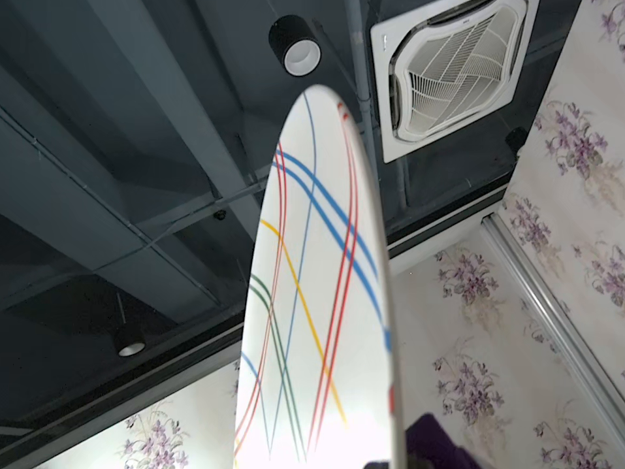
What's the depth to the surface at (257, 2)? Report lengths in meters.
Around 2.361 meters.
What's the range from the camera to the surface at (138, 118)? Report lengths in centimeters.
About 262.8 centimeters from the camera.
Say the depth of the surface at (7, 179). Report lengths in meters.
Approximately 2.134 meters.
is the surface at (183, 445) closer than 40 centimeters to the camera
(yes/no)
No.
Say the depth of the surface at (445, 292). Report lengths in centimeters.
Maybe 86.4 centimeters.
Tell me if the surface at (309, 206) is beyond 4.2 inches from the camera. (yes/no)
Yes.
